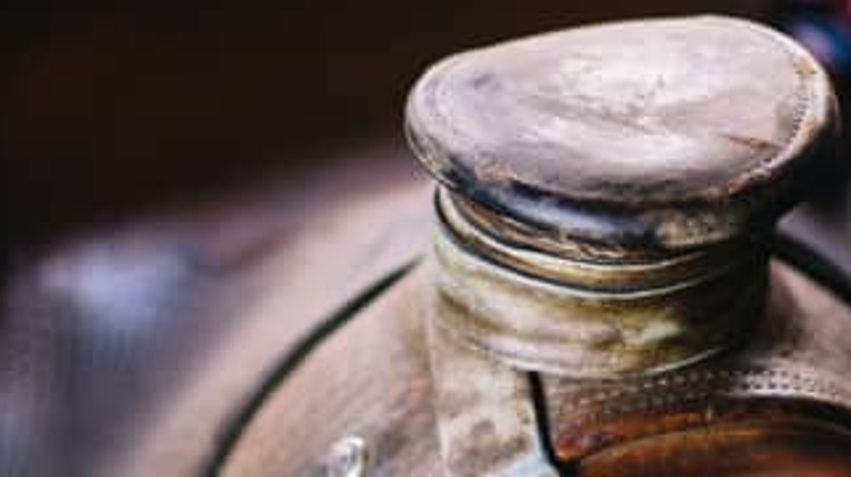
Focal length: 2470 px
The true width of the saddle horn cap at (613, 189) is ten centimetres.
The depth of the saddle horn cap at (613, 189) is fifty-two centimetres.
